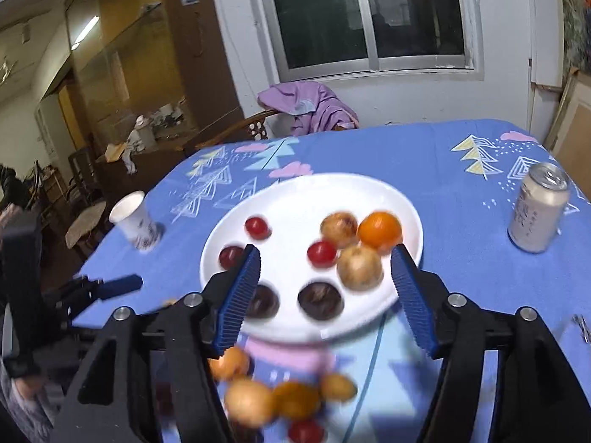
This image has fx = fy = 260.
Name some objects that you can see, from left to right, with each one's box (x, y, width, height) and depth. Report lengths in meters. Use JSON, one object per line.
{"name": "white paper cup", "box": [109, 191, 51, 61], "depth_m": 0.313}
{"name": "wooden chair", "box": [183, 110, 97, 46], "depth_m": 1.198}
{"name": "white plate", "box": [200, 173, 223, 171], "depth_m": 0.372}
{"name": "red cherry tomato", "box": [219, 245, 25, 25], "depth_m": 0.263}
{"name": "red cherry tomato", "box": [245, 217, 26, 23], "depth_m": 0.319}
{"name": "purple jacket", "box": [258, 81, 101, 55], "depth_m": 1.066}
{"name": "orange fruit", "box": [273, 381, 48, 40], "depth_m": 0.135}
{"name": "red cherry tomato", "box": [307, 240, 30, 28], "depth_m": 0.264}
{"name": "brown onion", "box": [337, 245, 46, 46], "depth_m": 0.227}
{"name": "orange fruit", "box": [358, 211, 44, 42], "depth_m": 0.253}
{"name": "beige drink can", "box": [508, 162, 62, 91], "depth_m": 0.193}

